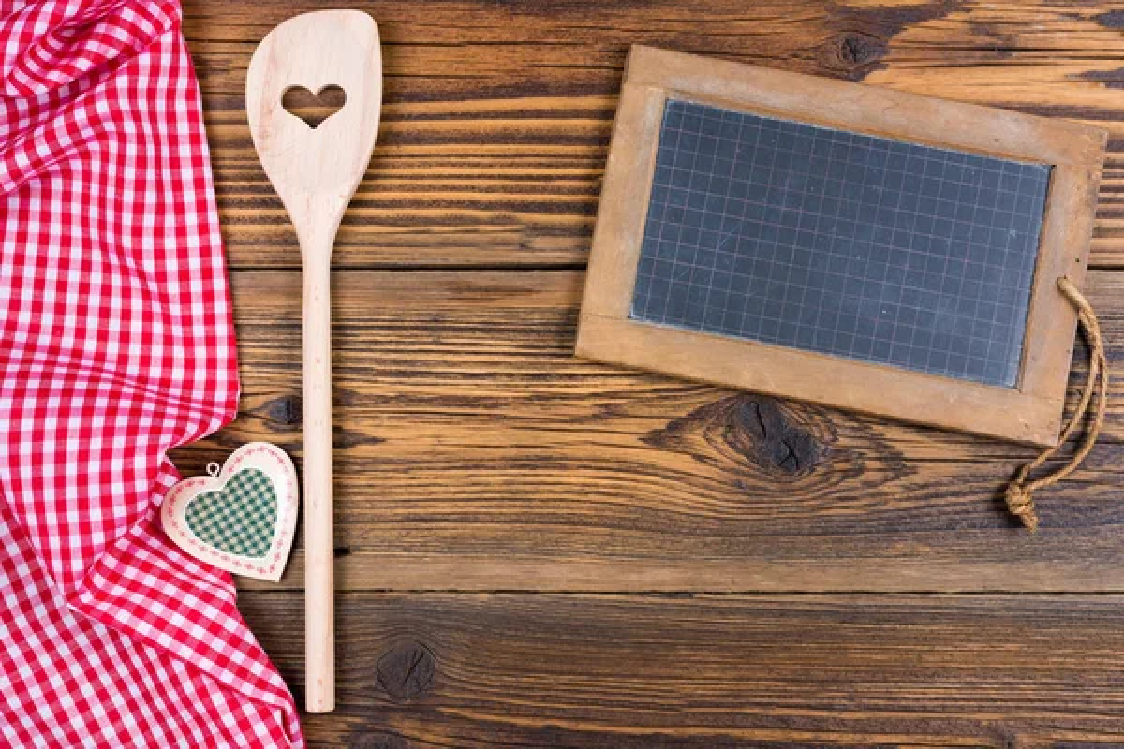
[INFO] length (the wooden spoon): 0.300 meters.
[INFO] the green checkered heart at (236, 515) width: 0.039 meters.
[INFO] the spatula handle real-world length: 0.195 meters.
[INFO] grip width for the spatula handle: 0.011 meters.
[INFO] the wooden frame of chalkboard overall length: 0.206 meters.
